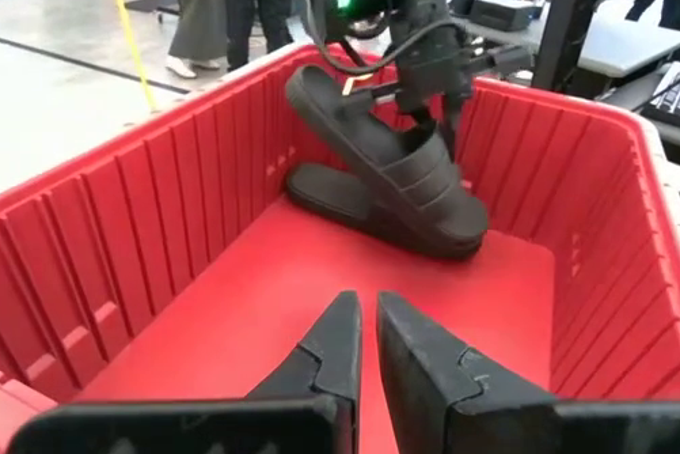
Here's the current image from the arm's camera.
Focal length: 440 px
Query: tool tip to the slide at pixel (386, 170), distance please
Result: About 13 inches straight-line.
